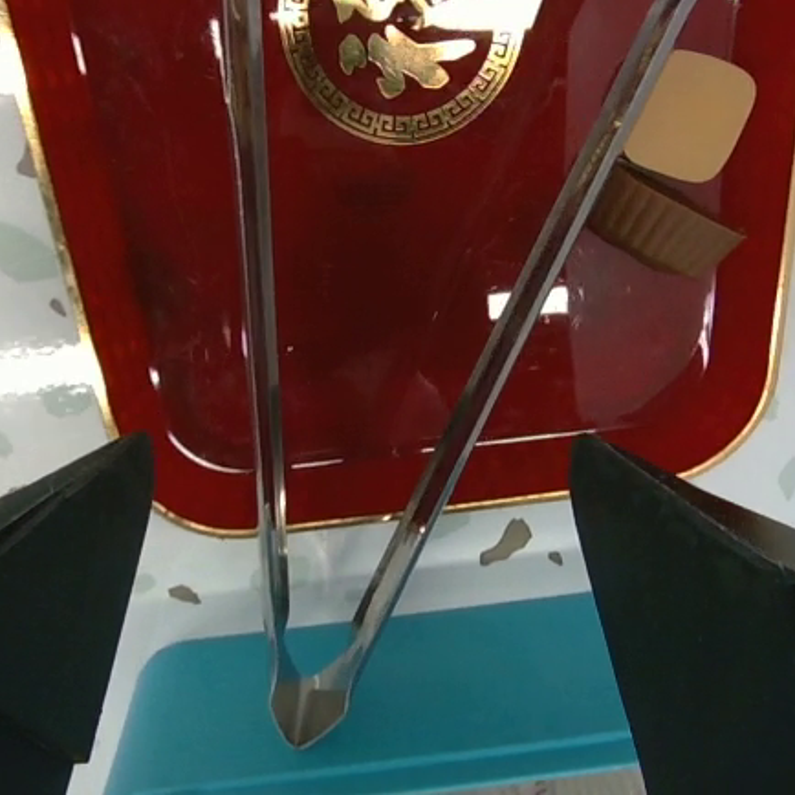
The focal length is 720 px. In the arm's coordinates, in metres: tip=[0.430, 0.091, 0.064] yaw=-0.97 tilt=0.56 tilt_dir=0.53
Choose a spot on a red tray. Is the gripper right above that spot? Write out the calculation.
Red tray: pixel (418, 180)
Going straight down, the gripper lands at: (353, 379)
Error right in the image ≈ 0.016 m
Error up in the image ≈ 0.052 m
Image right, in the arm's axes = (cos(yaw), sin(yaw)) = (cos(-0.97), sin(-0.97)) = (0.565, -0.825)
Image up, in the arm's axes = (-sin(yaw), cos(yaw)) = (0.825, 0.565)
Move = error right · image right + error up · image up = 0.016 · (0.565, -0.825) + 0.052 · (0.825, 0.565) = (0.052, 0.016) m
Goal = tip + move = (0.430, 0.091) + (0.052, 0.016) = (0.482, 0.107) m
Distance to move = √(0.052² + 0.016²) = 0.054 m
Lined up (within 0.02 m)? 0.054 ≥ 0.02, so no
